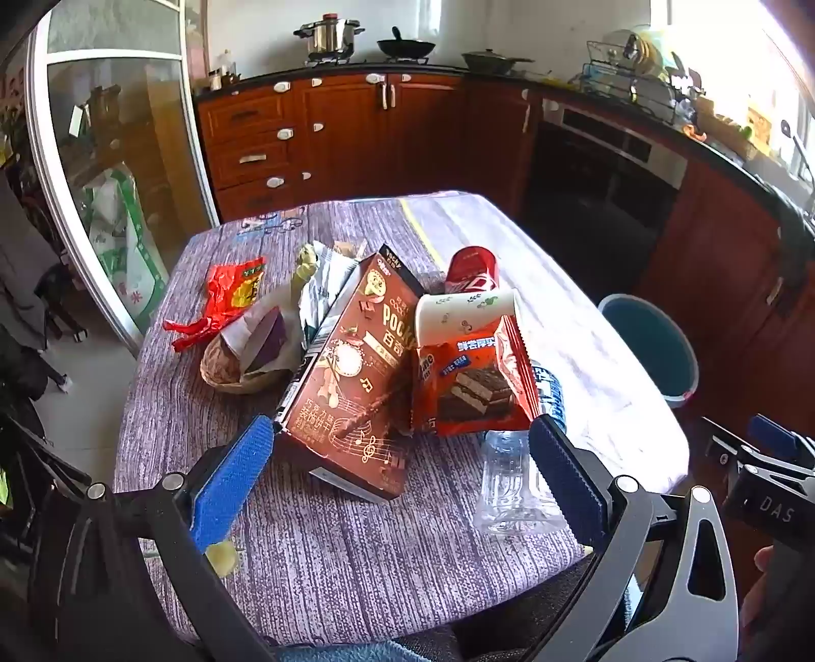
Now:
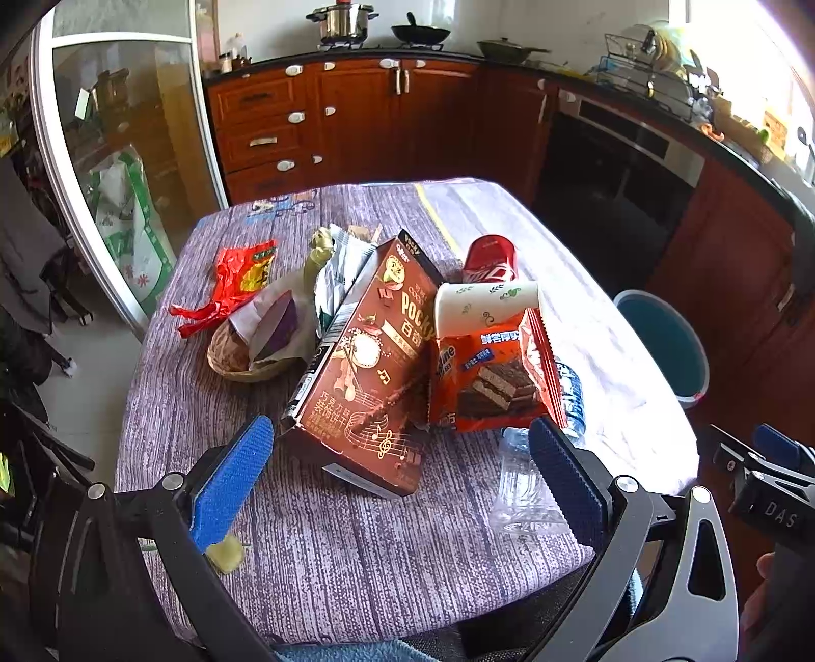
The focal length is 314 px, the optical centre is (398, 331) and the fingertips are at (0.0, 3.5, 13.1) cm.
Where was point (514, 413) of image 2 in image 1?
[492, 417]
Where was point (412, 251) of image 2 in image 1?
[393, 265]
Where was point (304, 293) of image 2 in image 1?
[291, 308]
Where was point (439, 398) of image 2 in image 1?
[420, 404]
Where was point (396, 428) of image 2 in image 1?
[379, 434]
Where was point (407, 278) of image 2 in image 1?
[388, 291]
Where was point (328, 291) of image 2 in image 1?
[313, 305]
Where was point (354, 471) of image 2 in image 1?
[339, 475]
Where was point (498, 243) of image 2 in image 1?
[479, 254]
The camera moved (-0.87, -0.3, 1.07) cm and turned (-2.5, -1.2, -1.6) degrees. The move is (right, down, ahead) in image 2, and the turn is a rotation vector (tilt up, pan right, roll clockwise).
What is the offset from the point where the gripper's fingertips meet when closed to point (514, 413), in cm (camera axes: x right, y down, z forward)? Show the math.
In image 1: (492, 417)
Lens distortion: too large to triangulate
Estimated depth ≈ 17.4 cm
Right of the camera ≈ 6.9 cm
Down from the camera ≈ 4.9 cm
From the fingertips = (right, down, depth) − fingertips = (6.9, 4.9, 17.4) − (0.0, 3.5, 13.1) = (6.9, 1.4, 4.3) cm
Would closing now pinch that exact spot? no
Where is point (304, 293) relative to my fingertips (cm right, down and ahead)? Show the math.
In image 1: (291, 308)
Lens distortion: small
Without the rotation = (291, 308) rotated by (2.5, 1.2, 1.6) degrees = (299, 291)
Parallax in x = 299 − 304 = -5 px, too small to triangulate
Estimated depth ≈ 28.7 cm
Right of the camera ≈ -8.9 cm
Down from the camera ≈ -3.6 cm
From the fingertips = (right, down, depth) − fingertips = (-8.9, -3.6, 28.7) − (0.0, 3.5, 13.1) = (-8.9, -7.1, 15.6) cm
Would closing now pinch that exact spot? no
